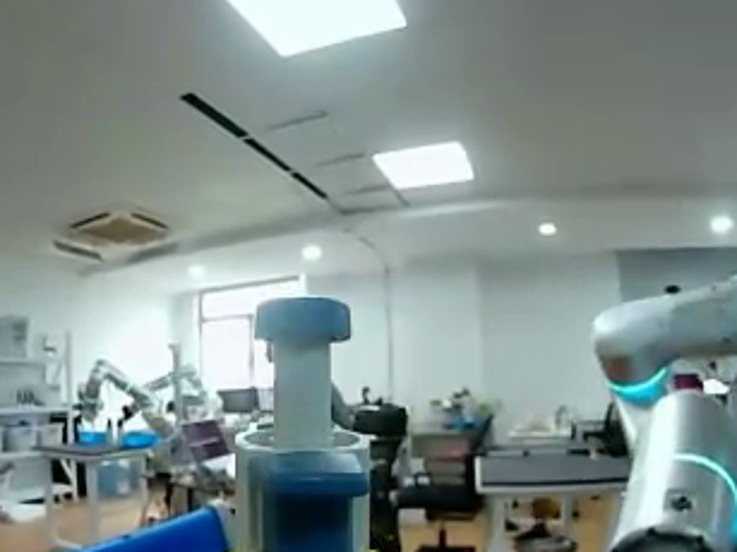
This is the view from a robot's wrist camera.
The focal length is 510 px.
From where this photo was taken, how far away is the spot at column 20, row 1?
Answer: approximately 1.46 meters
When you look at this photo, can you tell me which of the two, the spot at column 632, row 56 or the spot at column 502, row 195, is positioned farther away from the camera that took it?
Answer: the spot at column 502, row 195
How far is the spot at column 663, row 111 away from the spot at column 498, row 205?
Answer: approximately 1.70 meters
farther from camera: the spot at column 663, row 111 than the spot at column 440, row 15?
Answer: yes
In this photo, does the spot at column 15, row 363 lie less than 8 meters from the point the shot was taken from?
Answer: yes
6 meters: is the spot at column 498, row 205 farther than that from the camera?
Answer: no
